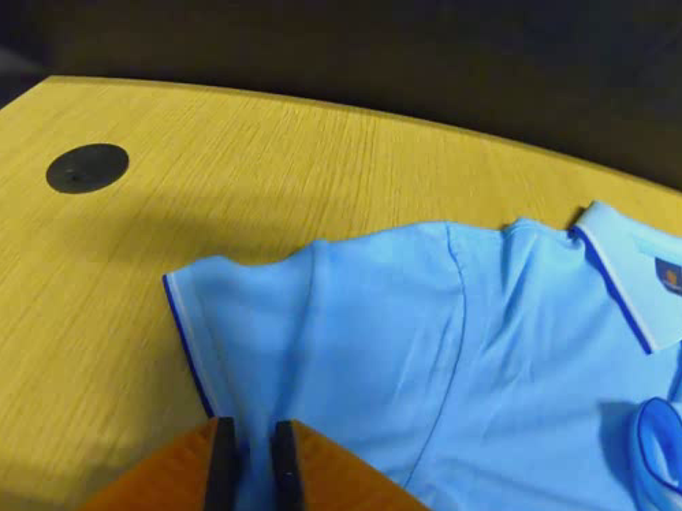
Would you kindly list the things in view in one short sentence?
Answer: I can see a blue shirt, a wooden tabletop with a black disc in it, and the orange and black gripper fingers.
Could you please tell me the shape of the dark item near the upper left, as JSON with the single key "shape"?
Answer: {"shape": "round"}
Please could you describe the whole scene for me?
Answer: A light blue garment with a collar, which looks like a shirt, lies loosely spread on a light wooden tabletop. A flat black disc sits at the upper left of the tabletop, and the area beyond the far edge is dark. The orange and black fingers of a gripper reach in from the bottom, over part of the fabric.
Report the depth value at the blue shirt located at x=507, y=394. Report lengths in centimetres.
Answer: roughly 17.8 cm
